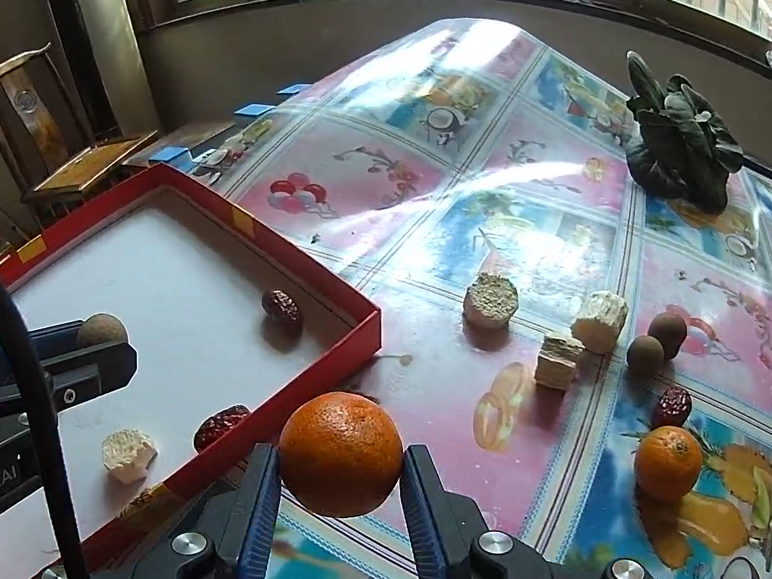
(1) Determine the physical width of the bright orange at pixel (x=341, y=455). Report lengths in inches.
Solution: about 1.3 in
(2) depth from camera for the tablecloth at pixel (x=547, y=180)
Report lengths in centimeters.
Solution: about 33.3 cm
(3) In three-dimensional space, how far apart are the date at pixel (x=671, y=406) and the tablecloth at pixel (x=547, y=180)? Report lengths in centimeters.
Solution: about 24.0 cm
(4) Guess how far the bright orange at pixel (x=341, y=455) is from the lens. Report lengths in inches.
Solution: about 4.3 in
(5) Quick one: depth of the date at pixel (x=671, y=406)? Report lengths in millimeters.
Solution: about 167 mm
